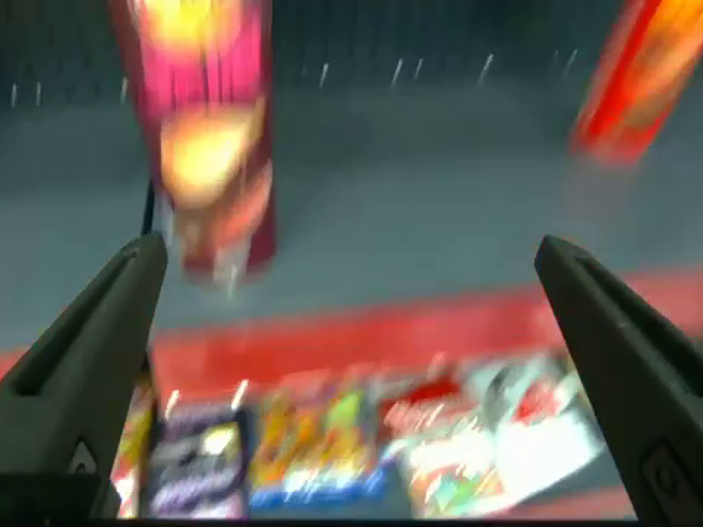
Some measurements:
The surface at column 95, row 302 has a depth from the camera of 0.094 metres.
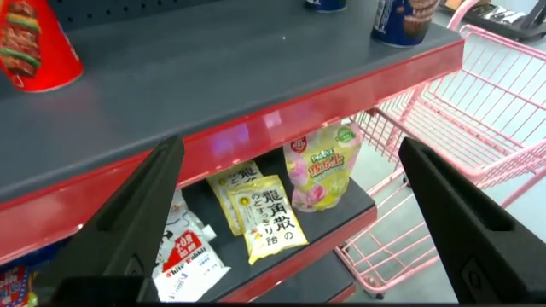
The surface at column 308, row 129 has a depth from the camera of 0.302 metres.
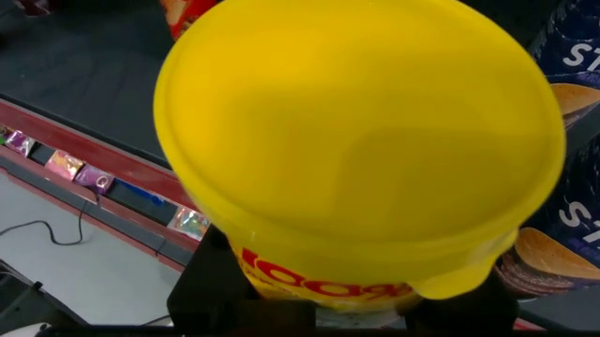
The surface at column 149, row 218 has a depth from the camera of 0.774 metres.
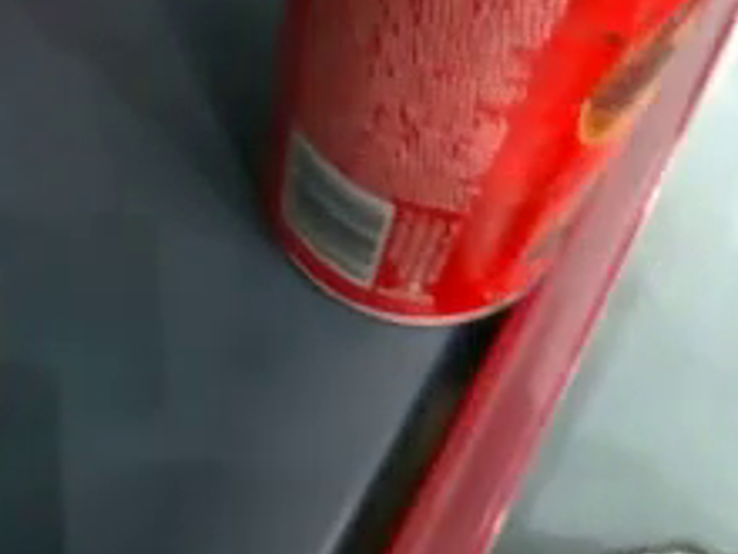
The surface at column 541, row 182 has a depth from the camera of 0.190 metres.
